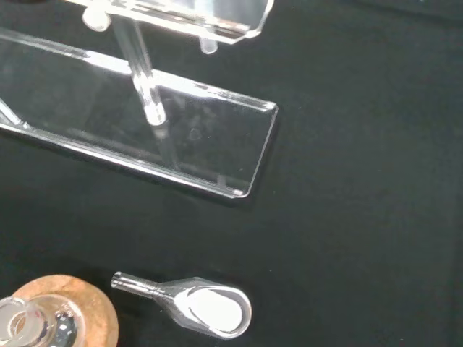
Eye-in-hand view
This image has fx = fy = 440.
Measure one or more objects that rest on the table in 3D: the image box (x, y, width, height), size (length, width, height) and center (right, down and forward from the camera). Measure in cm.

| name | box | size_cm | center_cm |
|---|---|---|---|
| clear glass scoop | [111, 272, 141, 67] | [10.3, 3.3, 2.2] | [-3.7, 9.2, 32.0] |

